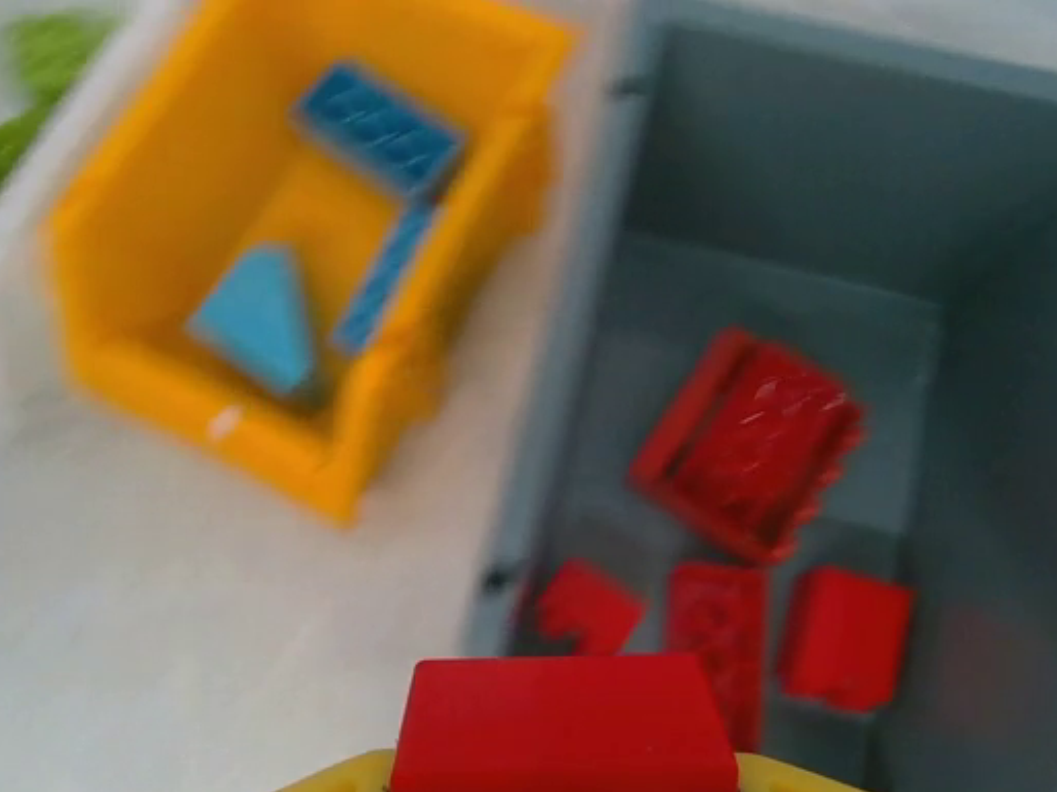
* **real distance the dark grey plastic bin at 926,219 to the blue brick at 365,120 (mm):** 214
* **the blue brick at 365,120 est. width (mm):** 32
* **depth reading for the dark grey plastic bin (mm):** 276
